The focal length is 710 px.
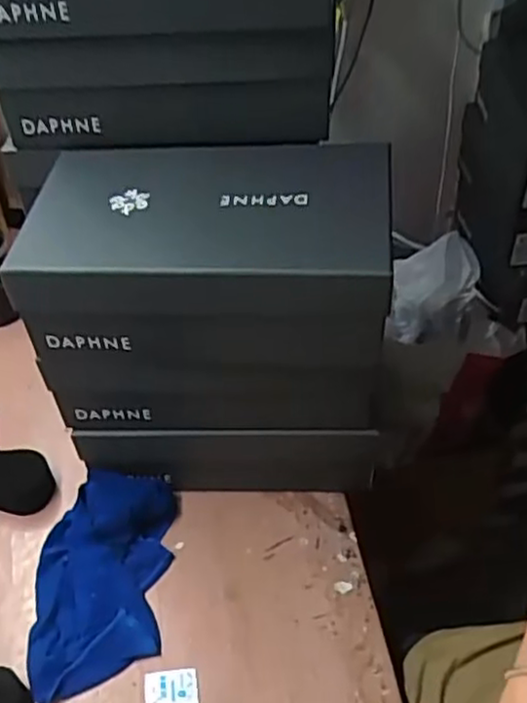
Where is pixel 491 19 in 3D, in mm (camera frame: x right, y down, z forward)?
(333, -480, 1156)

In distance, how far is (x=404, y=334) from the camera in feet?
3.366

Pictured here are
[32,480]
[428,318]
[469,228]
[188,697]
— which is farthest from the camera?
[469,228]

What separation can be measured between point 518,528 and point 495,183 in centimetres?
62.4

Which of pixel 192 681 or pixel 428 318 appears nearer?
pixel 192 681

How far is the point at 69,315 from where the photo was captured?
22.84 inches

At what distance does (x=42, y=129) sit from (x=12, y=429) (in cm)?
32.9

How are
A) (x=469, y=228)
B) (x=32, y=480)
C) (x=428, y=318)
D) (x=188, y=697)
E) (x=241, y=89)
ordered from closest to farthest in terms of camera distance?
(x=188, y=697)
(x=241, y=89)
(x=32, y=480)
(x=428, y=318)
(x=469, y=228)

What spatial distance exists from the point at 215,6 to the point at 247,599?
1.652ft

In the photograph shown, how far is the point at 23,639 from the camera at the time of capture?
0.620 metres

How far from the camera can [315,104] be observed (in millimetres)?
676

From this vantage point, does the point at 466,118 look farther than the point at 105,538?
Yes

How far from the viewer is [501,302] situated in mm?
1062

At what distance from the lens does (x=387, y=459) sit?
110.5cm

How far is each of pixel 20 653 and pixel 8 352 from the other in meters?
0.437

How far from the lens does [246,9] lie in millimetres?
618

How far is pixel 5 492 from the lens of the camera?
73.7 centimetres

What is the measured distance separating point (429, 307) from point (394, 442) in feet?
0.700

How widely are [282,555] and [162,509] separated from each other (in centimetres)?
12.9

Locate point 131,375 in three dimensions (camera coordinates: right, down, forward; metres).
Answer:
(-0.115, 0.022, 0.620)

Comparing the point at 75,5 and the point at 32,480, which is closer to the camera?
the point at 75,5

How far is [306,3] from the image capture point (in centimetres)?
61.4

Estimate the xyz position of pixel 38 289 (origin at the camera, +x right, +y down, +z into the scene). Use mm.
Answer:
(-176, -47, 563)
